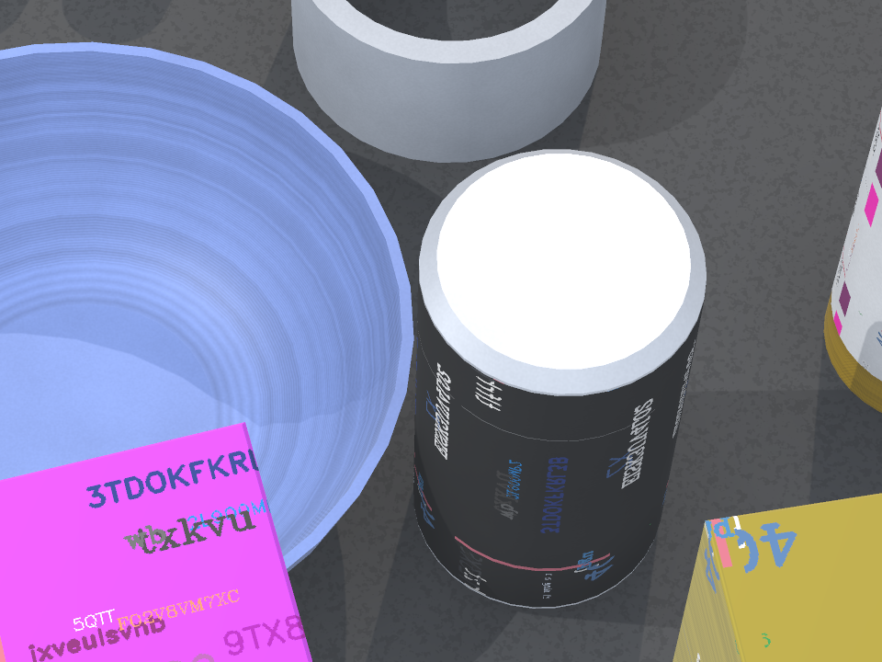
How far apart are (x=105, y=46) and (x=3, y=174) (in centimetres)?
4.7

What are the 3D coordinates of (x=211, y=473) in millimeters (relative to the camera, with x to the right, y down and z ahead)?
(-41, 26, 487)

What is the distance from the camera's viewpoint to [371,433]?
0.686 meters

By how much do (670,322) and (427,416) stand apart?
0.074m

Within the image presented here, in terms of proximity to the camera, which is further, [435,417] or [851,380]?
[851,380]

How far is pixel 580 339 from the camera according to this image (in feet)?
1.993

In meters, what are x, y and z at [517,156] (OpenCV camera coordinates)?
(0.018, -0.041, 0.635)

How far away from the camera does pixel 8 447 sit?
2.376 ft

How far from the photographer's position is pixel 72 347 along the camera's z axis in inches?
29.14

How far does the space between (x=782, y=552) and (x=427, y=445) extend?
0.538ft

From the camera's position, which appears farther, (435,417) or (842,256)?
(842,256)

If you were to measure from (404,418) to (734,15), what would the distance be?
0.168 m

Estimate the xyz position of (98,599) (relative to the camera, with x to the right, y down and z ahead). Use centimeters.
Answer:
(-6.0, 4.7, 47.4)

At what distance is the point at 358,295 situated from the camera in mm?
716

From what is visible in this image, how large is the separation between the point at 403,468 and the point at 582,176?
129 millimetres

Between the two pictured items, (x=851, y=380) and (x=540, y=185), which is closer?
(x=540, y=185)

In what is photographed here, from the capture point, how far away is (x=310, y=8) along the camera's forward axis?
2.467ft

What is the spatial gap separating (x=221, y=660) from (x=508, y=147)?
1.091 feet

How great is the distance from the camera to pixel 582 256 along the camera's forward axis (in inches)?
24.36

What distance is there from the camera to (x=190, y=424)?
72.9 centimetres

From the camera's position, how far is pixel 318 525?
2.164 feet
